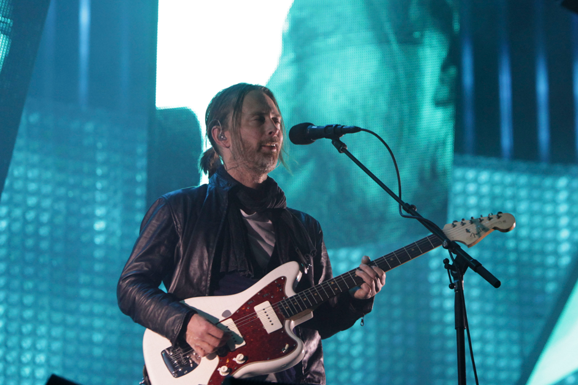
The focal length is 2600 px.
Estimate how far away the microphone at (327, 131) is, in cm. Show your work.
Opposite edges: (289, 131), (359, 131)
True size across the line of sight ≈ 17.5 cm
Size in pixels = 359 − 289 = 70 px
Depth = focal length × true size ÷ size in pixels = 2600 × 17.5 ÷ 70 = 650.0 cm
